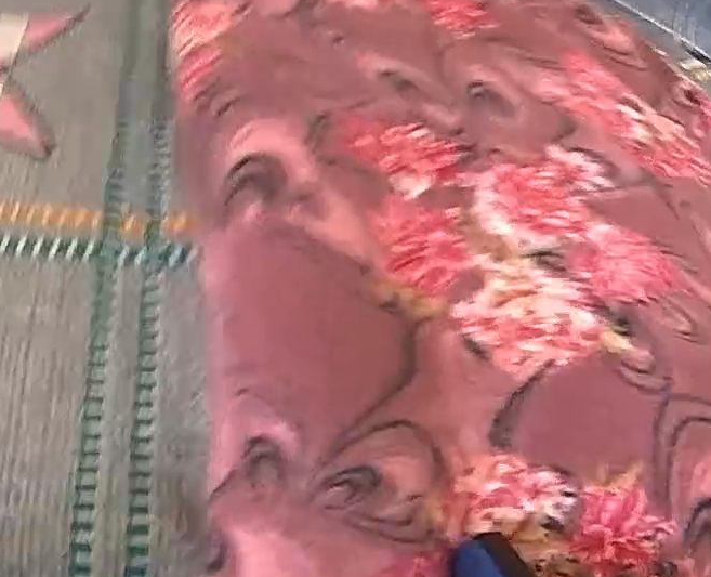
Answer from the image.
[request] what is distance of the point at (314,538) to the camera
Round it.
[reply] Roughly 9 centimetres from the viewpoint.
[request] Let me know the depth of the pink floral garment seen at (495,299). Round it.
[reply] Close to 13 centimetres.
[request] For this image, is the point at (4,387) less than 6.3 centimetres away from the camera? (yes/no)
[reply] no
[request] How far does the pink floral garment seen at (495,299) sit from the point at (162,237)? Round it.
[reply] Roughly 7 centimetres.
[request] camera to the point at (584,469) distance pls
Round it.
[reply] About 11 centimetres from the camera.
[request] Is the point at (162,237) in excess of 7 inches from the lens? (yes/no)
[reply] no
